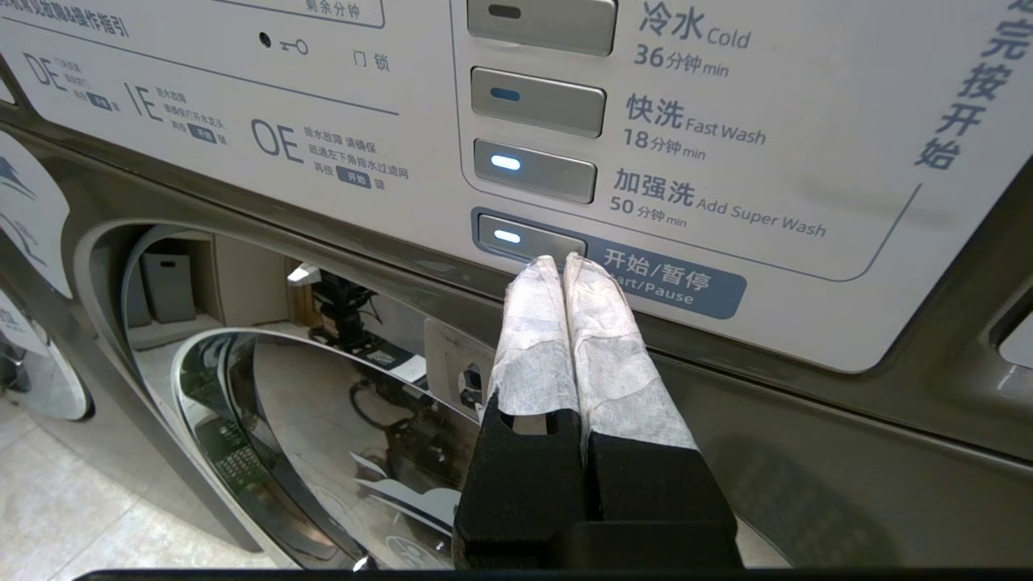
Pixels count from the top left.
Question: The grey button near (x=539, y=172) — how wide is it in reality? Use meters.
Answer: 0.011 m

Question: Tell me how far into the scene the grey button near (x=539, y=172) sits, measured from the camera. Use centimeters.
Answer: 14.1 cm

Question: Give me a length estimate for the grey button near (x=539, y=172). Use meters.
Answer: 0.035 m

